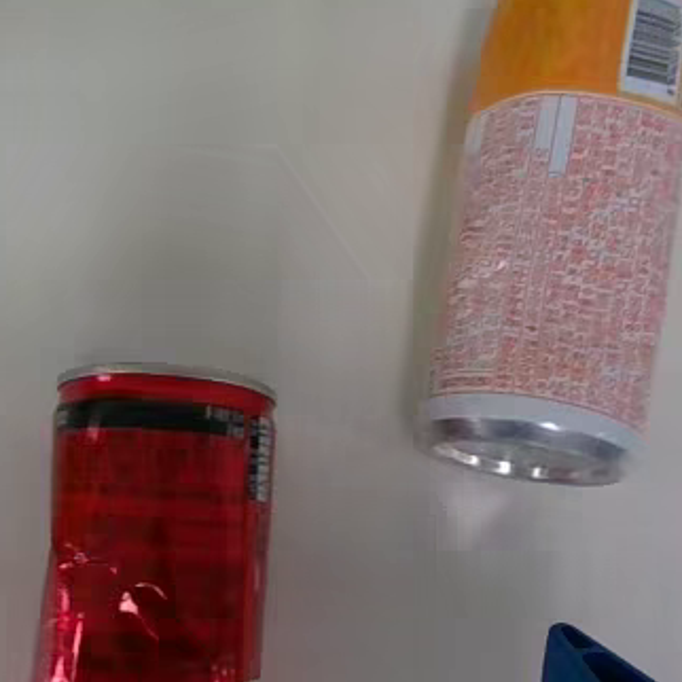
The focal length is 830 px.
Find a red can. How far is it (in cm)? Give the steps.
Position in the image: (153, 623)
Edges: (41, 622), (261, 640)
Size in the image = √((261 − 41)² + (640 − 622)²) = 221 px
Real size ≈ 4.6 cm
Depth = focal length × real size / size in the image = 830 × 4.6 / 221 = 17.3 cm
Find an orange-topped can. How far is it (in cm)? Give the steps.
Position in the image: (568, 242)
Edges: (454, 187), (676, 220)
Size in the image = √((676 − 454)² + (220 − 187)²) = 224 px
Real size ≈ 5.3 cm
Depth = focal length × real size / size in the image = 830 × 5.3 / 224 = 19.6 cm
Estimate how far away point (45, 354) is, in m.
0.225
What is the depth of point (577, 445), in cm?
18.2
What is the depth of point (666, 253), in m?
0.193
